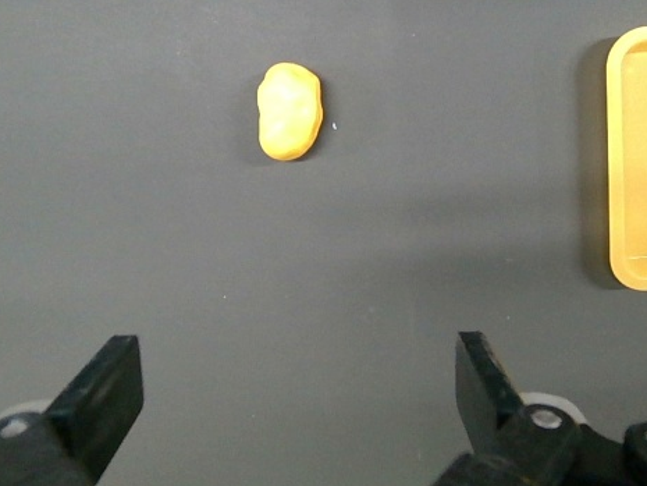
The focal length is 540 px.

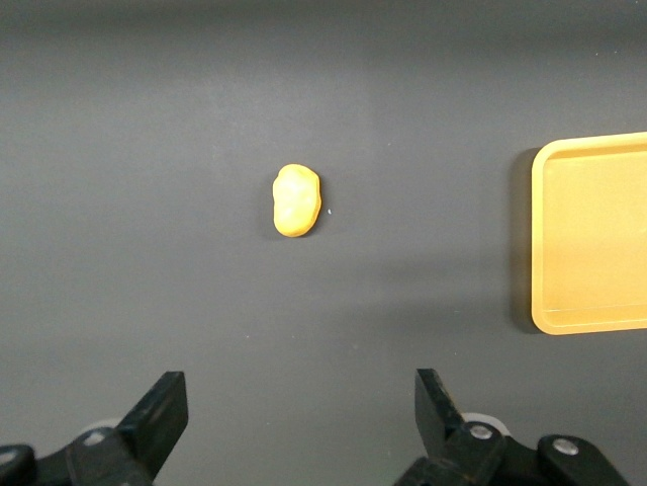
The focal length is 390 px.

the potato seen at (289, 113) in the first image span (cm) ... 9
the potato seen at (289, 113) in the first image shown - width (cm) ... 6
